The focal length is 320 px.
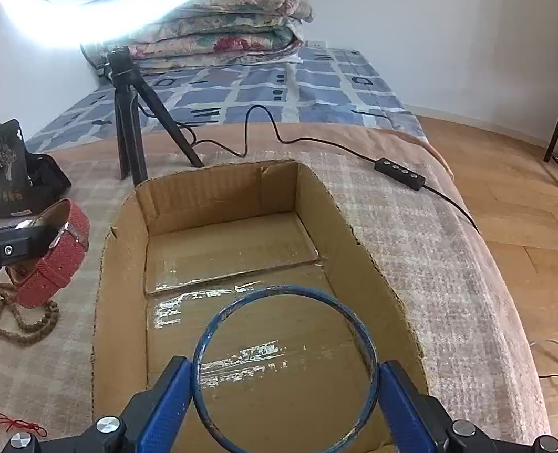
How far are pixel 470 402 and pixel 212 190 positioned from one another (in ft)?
0.943

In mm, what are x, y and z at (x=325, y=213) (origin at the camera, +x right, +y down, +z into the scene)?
(38, -11, 266)

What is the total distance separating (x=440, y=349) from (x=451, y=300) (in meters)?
0.053

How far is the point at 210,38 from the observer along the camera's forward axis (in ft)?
3.114

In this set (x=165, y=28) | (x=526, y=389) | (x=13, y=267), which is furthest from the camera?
(x=165, y=28)

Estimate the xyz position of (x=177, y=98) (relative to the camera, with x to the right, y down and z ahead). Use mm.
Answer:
(-250, -328, 741)

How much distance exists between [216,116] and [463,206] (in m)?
0.472

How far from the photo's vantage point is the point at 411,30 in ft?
4.115

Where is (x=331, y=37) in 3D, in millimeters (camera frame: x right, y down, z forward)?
(242, -910, 1338)

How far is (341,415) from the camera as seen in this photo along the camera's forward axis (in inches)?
6.90

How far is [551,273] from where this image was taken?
2.309 ft

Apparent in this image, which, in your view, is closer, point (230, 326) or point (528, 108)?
point (230, 326)

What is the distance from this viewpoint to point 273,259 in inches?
11.14

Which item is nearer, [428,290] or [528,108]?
[428,290]

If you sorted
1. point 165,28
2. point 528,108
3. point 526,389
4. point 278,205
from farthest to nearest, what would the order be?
point 528,108 > point 165,28 > point 278,205 > point 526,389

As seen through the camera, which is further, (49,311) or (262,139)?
(262,139)

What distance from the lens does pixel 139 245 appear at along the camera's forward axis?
278 mm

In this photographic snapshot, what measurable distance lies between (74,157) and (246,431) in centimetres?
54.5

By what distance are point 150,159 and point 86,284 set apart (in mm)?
239

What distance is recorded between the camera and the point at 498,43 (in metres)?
1.169

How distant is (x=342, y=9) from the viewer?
4.060ft

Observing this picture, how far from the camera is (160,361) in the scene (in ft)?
0.689

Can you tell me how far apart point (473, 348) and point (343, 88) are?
736 millimetres
